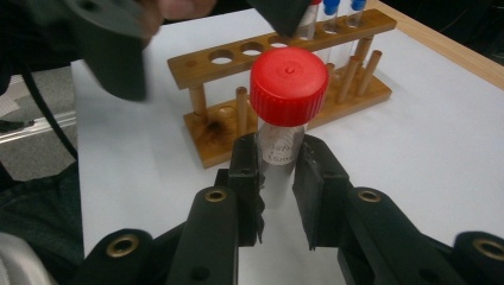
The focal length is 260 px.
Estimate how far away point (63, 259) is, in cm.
24.1
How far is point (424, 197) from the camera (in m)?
0.234
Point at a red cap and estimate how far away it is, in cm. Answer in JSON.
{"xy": [289, 76], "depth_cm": 6.0}
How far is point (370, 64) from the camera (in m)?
0.268
